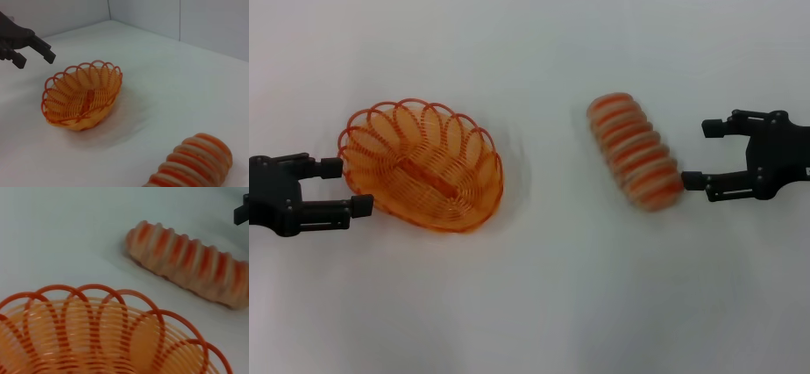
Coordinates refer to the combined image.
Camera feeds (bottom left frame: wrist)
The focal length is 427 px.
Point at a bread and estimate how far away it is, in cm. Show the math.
Position in the image: (192, 263)
Endpoints: (183, 288), (202, 244)
Apparent size = √((202 − 183)² + (288 − 244)²) = 48 px
Real size ≈ 5.2 cm
Depth = focal length × real size ÷ apparent size = 427 × 5.2 ÷ 48 = 46.3 cm
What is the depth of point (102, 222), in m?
0.512
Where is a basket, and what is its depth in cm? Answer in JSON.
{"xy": [93, 344], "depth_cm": 32.5}
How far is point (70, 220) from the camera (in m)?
0.493
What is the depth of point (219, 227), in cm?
60.7
